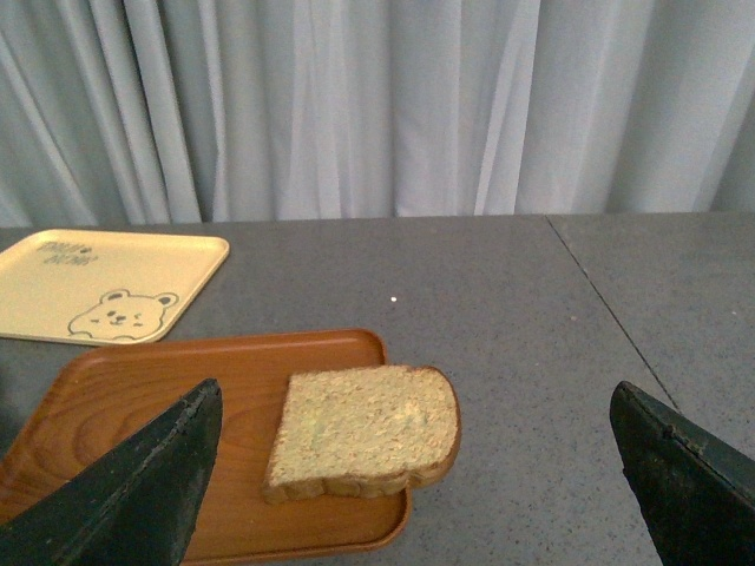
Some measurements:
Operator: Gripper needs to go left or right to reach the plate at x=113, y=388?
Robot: left
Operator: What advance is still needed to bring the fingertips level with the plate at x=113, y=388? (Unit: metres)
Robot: about 0.247 m
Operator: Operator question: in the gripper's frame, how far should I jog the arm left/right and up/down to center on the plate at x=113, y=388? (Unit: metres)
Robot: 0.251 m to the left, then 0.224 m down
